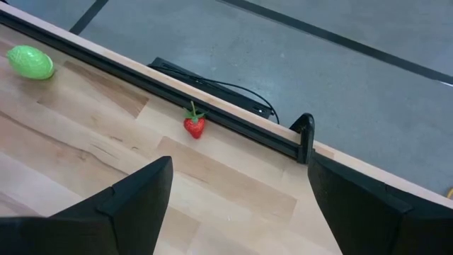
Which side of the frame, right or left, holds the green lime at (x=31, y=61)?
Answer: left
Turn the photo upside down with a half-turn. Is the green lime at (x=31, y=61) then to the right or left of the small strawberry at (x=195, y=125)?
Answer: right
